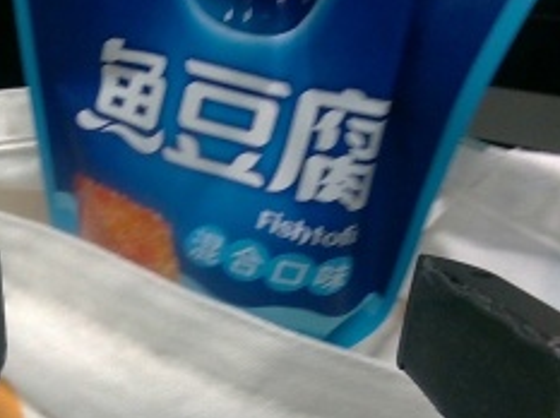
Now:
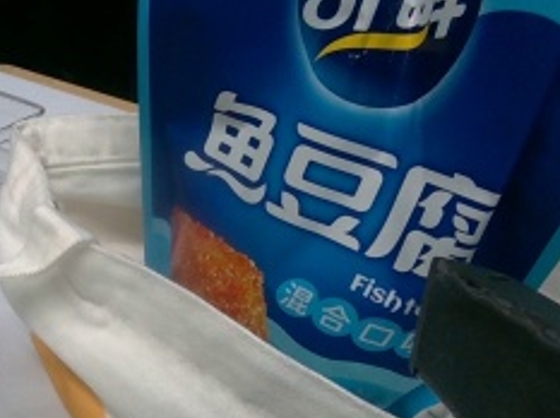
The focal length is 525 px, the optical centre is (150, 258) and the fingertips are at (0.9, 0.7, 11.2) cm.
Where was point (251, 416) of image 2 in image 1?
[166, 369]
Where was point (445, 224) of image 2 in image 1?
[341, 143]
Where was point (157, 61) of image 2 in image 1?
[37, 14]
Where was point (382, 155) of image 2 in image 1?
[274, 86]
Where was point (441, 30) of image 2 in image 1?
out of view
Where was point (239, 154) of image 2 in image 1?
[132, 105]
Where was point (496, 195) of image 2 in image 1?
[386, 102]
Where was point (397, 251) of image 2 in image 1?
[299, 180]
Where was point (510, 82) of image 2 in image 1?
out of view
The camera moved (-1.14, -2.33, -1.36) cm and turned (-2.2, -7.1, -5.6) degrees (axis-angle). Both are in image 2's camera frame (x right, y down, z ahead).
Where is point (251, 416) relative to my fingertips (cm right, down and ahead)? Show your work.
Match in image 1: (166, 369)
Lens distortion: small
Corrected for the turn = (166, 369) rotated by (2.2, 7.1, 5.6) degrees = (221, 353)
Parallax in y = 353 - 416 = -63 px
Pixels from centre = 353 - 258 = 95 px
Depth = (focal length * move down - pixels from centre * move ahead) / parallax = (525 * (-2.33) - 95 * (-1.36)) / (-63) = (-1223.25 - (-129.2)) / (-63) = -1094.05 / (-63) = 17.4 cm
Right of the camera = (x - centre x) * depth / focal length = (251 - 150) * 17.4 / 525 = 3.3 cm
Down from the camera = (y - centre y) * depth / focal length = (416 - 258) * 17.4 / 525 = 5.2 cm
From the fingertips = (right, down, depth) - fingertips = (3.3, 5.2, 17.4) - (0.9, 0.7, 11.2) = (2.4, 4.5, 6.2) cm
Would closing now pinch that exact spot? no
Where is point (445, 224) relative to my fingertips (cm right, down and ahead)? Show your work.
Match in image 1: (341, 143)
Lens distortion: small
Corrected for the turn = (341, 143) rotated by (2.2, 7.1, 5.6) degrees = (433, 138)
Parallax in y = 138 - 224 = -86 px
Pixels from centre = 138 - 258 = -120 px
Depth = (focal length * move down - pixels from centre * move ahead) / parallax = (525 * (-2.33) - (-120) * (-1.36)) / (-86) = (-1223.25 - 163.2) / (-86) = -1386.45 / (-86) = 16.1 cm
Right of the camera = (x - centre x) * depth / focal length = (445 - 150) * 16.1 / 525 = 9.0 cm
Down from the camera = (y - centre y) * depth / focal length = (224 - 258) * 16.1 / 525 = -1.0 cm
From the fingertips = (right, down, depth) - fingertips = (9.0, -1.0, 16.1) - (0.9, 0.7, 11.2) = (8.1, -1.7, 4.9) cm
Would closing now pinch that exact spot? no
